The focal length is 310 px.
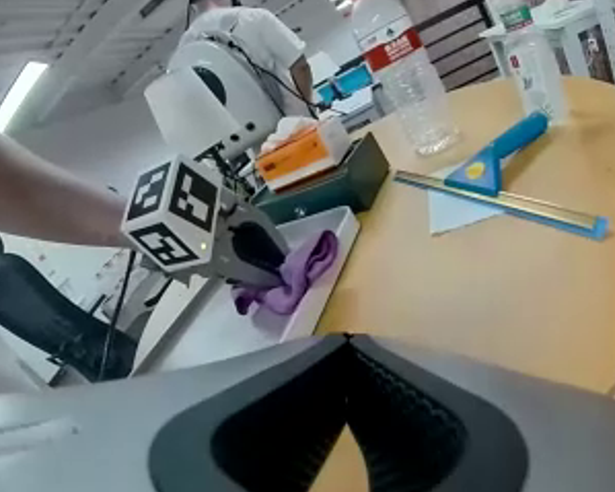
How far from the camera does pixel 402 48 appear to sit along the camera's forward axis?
354mm

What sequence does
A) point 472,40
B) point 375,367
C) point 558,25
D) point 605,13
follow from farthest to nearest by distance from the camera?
point 472,40 > point 558,25 > point 605,13 > point 375,367

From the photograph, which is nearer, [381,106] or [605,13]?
[605,13]

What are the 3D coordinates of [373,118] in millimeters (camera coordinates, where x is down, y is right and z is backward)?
(-527, 267, -1193)

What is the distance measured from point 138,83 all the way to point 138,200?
170.61 inches

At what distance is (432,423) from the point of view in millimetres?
71

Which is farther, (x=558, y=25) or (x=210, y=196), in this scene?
(x=558, y=25)

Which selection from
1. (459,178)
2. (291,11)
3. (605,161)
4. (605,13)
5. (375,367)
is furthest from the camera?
(291,11)

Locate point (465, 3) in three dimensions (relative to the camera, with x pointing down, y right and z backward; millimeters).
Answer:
(-1928, 1237, -1805)

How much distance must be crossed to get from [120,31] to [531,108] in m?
3.730

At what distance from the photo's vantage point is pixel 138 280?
347.2 cm

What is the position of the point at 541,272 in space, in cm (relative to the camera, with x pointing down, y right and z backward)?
(2.5, 16.1, -18.2)

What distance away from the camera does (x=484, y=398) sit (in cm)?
6.7

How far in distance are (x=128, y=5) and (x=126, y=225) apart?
3.049 metres

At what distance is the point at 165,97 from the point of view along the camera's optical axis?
0.502 metres

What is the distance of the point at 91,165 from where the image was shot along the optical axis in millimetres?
3319

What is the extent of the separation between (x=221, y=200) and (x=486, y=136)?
0.358 metres

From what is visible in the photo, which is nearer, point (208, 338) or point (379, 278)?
point (379, 278)

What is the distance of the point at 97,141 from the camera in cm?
339.7

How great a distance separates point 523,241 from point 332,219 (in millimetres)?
245

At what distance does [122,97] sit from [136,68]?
18.71 inches

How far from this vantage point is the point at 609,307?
133 mm

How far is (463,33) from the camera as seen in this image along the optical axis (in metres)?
2.282
